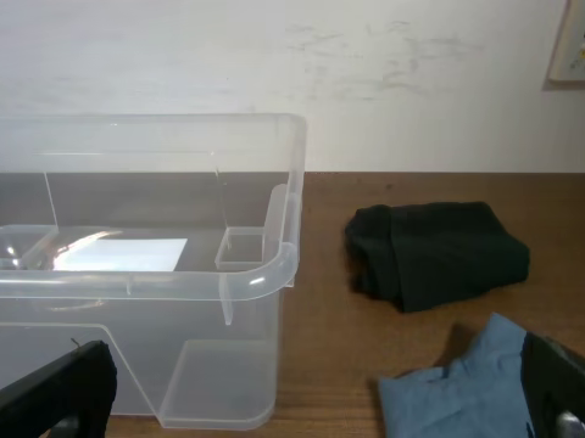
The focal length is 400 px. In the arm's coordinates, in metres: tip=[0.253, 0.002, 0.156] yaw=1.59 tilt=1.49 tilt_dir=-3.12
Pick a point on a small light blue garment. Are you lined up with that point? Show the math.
Small light blue garment: pixel (463, 383)
Going straight down, the gripper lands: below the image
Error right in the image ≈ 0.103 m
Error up in the image ≈ 0.102 m
Image right, in the arm's axes = (cos(yaw), sin(yaw)) = (cos(1.59), sin(1.59)) = (-0.019, 1.000)
Image up, in the arm's axes = (-sin(yaw), cos(yaw)) = (-1.000, -0.019)
Move = error right * image right + error up * image up = 0.103 * (-0.019, 1.000) + 0.102 * (-1.000, -0.019) = (-0.104, 0.101) m
Goal = tip + move = (0.253, 0.002) + (-0.104, 0.101) = (0.149, 0.103) m
Length of the move = sqrt((-0.104)^2 + 0.101^2) = 0.145 m
Lined up (within 0.02 m)? 0.145 >= 0.02, so no
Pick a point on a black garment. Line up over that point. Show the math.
Black garment: pixel (439, 254)
Going straight down, the gripper lands: below the image
Error right in the image ≈ 0.121 m
Error up in the image ≈ 0.228 m
Image right, in the arm's axes = (cos(yaw), sin(yaw)) = (cos(1.59), sin(1.59)) = (-0.019, 1.000)
Image up, in the arm's axes = (-sin(yaw), cos(yaw)) = (-1.000, -0.019)
Move = error right * image right + error up * image up = 0.121 * (-0.019, 1.000) + 0.228 * (-1.000, -0.019) = (-0.230, 0.117) m
Goal = tip + move = (0.253, 0.002) + (-0.230, 0.117) = (0.023, 0.119) m
Length of the move = sqrt((-0.230)^2 + 0.117^2) = 0.258 m
Lined up already (within 0.02 m)? 0.258 >= 0.02, so no
